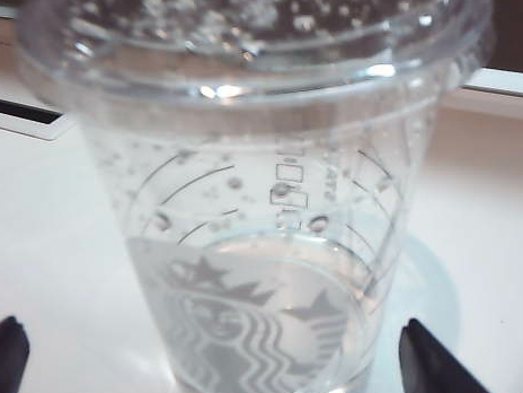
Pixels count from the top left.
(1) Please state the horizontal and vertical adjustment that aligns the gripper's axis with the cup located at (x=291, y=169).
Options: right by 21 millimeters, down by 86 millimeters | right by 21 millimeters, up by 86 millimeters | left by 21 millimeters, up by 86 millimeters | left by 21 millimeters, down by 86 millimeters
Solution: right by 21 millimeters, down by 86 millimeters
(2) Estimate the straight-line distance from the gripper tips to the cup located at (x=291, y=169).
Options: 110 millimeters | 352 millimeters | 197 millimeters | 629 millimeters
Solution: 197 millimeters
